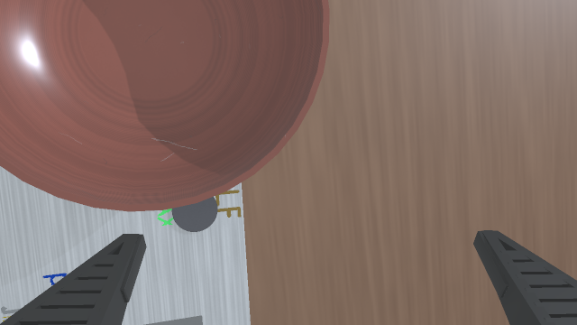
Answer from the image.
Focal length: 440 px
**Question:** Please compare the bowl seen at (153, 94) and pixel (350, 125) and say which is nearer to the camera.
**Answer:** bowl seen at (153, 94)

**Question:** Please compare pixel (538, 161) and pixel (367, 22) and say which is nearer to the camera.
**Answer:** pixel (367, 22)

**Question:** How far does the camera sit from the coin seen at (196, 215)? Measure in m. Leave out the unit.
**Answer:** 0.242

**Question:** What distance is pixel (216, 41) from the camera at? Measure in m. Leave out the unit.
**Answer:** 0.232

